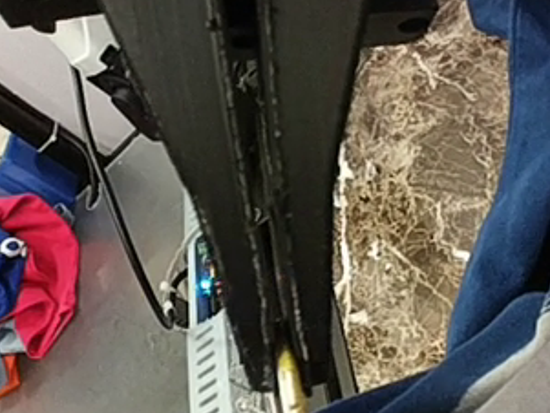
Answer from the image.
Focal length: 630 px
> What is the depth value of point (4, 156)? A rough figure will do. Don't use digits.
Six hundred ninety-nine millimetres.
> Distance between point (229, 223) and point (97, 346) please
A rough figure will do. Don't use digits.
Four hundred eighty-one millimetres.
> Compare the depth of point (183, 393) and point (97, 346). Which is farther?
Point (97, 346).
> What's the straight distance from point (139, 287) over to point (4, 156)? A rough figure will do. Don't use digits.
Two hundred ninety-five millimetres.
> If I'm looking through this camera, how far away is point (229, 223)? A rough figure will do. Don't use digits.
Ninety-two millimetres.
